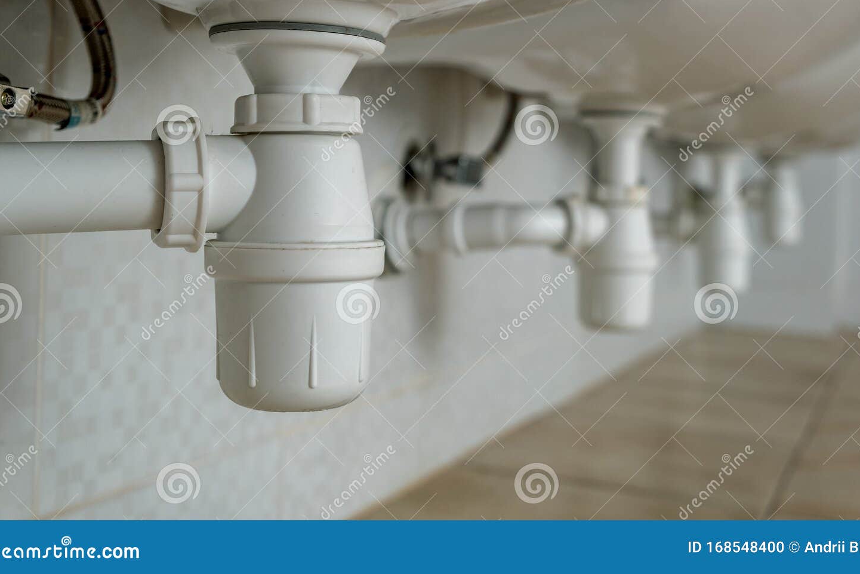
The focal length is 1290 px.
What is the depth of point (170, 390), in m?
0.718
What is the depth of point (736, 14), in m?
0.701
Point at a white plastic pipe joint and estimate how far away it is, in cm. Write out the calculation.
Pixel: (298, 217)
Opposite edges: (292, 410), (304, 0)
Size in pixels = √((304 − 292)² + (410 − 0)²) = 410 px
Actual size ≈ 18.2 cm
Distance = focal length × actual size / size in pixels = 1290 × 18.2 / 410 = 57.3 cm
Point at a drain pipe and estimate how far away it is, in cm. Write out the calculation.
Pixel: (557, 226)
Opposite edges: (380, 232), (649, 224)
Size in pixels = √((649 − 380)² + (232 − 224)²) = 269 px
Actual size ≈ 19.4 cm
Distance = focal length × actual size / size in pixels = 1290 × 19.4 / 269 = 93.0 cm
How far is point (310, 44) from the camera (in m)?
0.574
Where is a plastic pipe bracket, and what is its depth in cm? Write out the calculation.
Pixel: (183, 183)
Opposite edges: (182, 117), (183, 247)
Size in pixels = √((183 − 182)² + (247 − 117)²) = 130 px
Actual size ≈ 5.6 cm
Distance = focal length × actual size / size in pixels = 1290 × 5.6 / 130 = 55.6 cm
